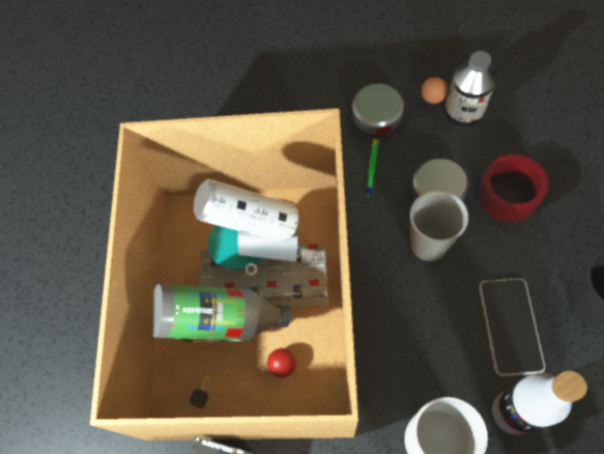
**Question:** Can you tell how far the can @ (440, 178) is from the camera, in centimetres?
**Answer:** approx. 98.8 cm

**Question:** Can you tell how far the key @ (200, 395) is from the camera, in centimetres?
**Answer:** approx. 90.2 cm

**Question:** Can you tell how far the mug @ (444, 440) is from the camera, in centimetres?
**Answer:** approx. 86.3 cm

